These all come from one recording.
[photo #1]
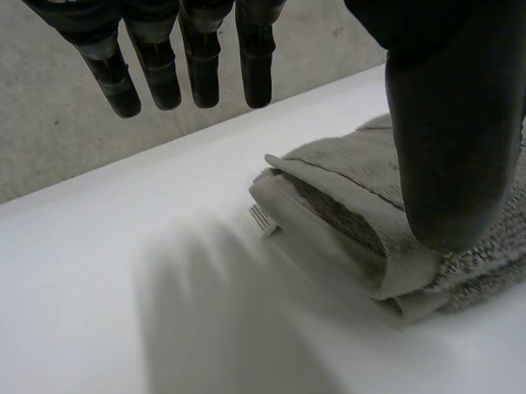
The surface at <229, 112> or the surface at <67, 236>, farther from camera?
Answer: surface at <229, 112>
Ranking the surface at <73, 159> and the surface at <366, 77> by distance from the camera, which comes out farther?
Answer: surface at <366, 77>
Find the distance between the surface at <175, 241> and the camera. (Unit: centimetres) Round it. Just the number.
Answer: 31
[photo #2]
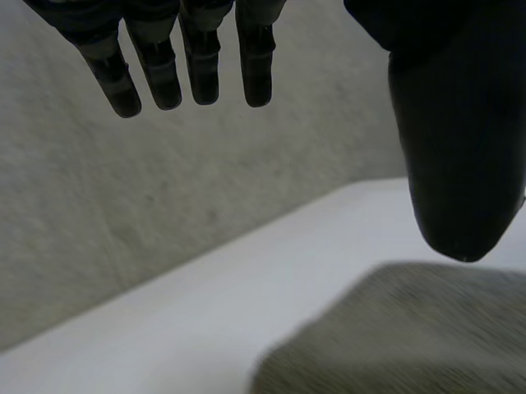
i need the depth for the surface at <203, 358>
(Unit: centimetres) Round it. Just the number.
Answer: 34
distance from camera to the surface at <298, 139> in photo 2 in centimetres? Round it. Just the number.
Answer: 85
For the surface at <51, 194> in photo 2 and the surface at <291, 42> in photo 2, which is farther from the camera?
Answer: surface at <291, 42> in photo 2
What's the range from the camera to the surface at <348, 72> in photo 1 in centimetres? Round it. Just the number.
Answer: 79
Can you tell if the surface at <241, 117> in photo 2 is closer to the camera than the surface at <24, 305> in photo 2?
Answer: No.
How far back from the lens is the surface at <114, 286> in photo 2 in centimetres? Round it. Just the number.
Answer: 60
